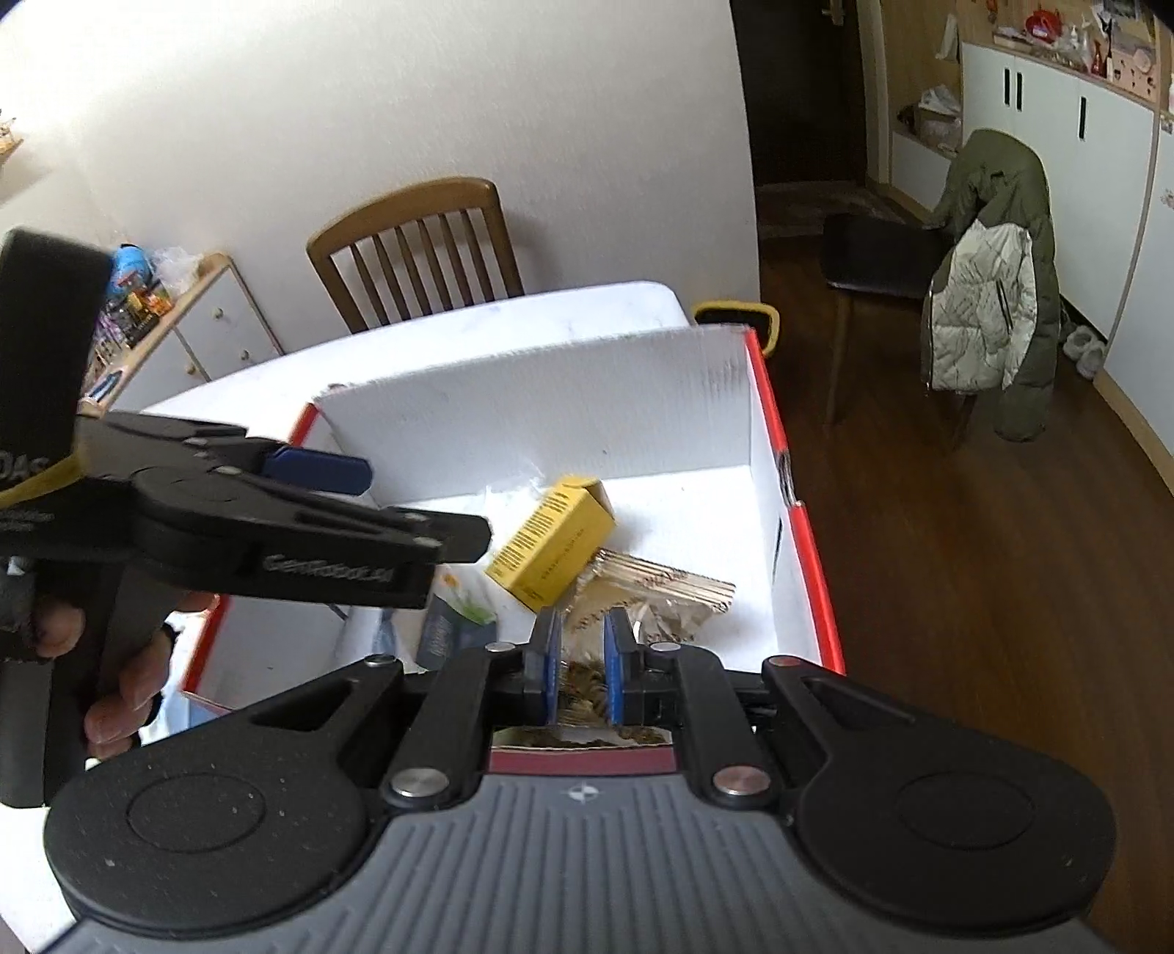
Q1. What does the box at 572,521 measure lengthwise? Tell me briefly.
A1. End to end, the box at 572,521 spans about 7.8 cm.

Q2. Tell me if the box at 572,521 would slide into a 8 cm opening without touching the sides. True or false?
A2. true

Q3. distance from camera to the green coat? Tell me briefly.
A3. The range from the camera to the green coat is 75.7 cm.

